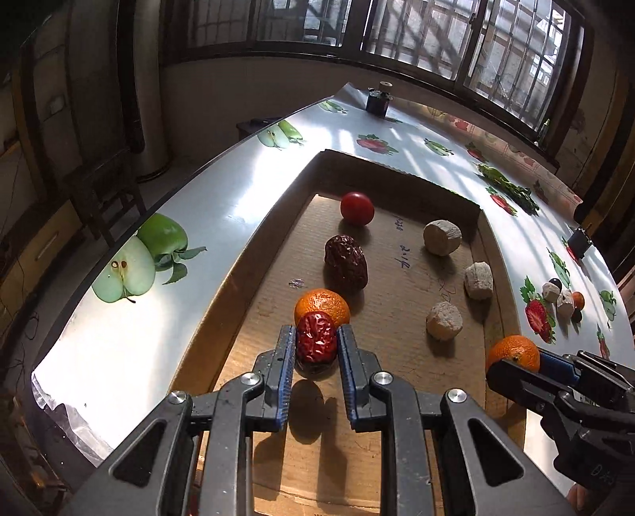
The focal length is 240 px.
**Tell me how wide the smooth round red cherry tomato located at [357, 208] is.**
1.2 in.

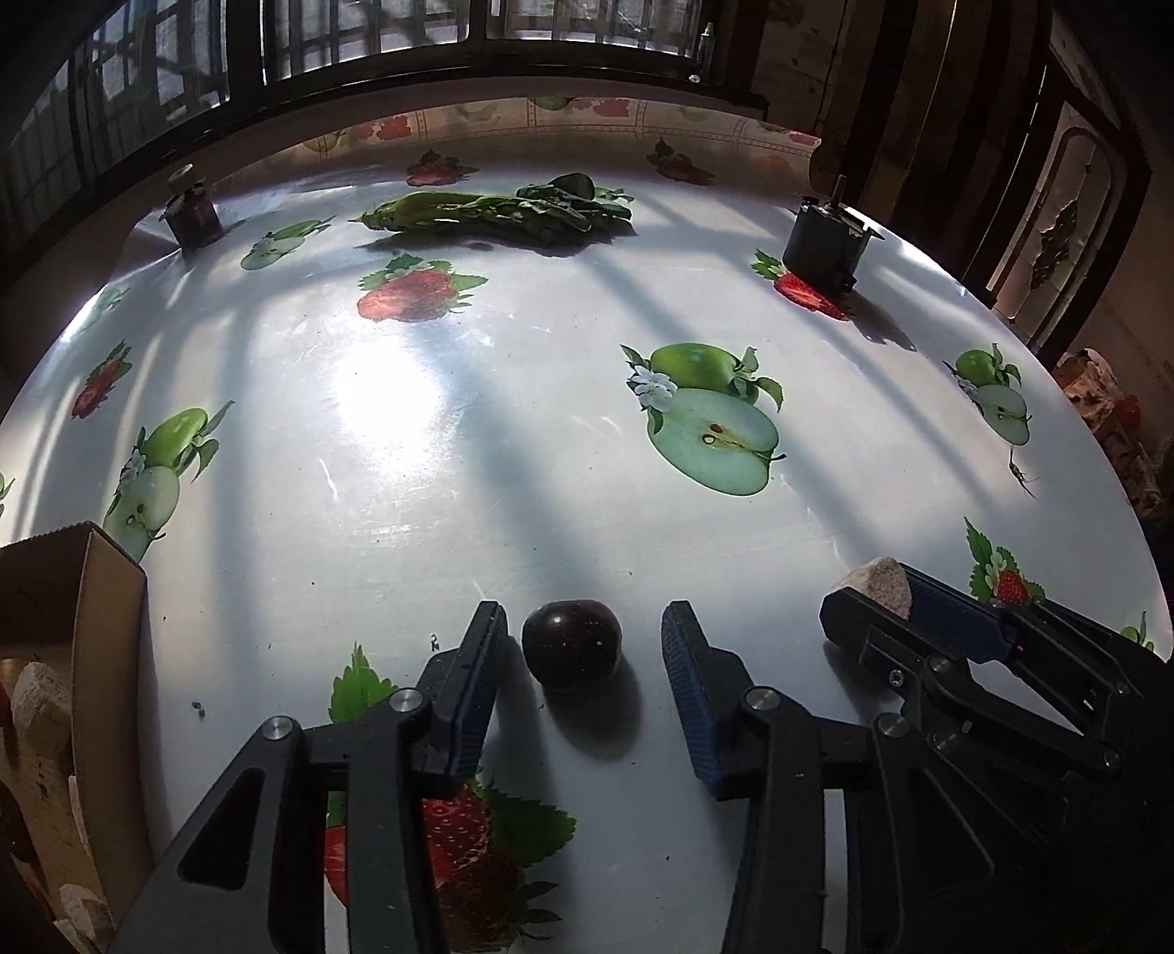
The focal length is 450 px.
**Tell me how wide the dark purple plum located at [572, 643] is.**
1.0 in.

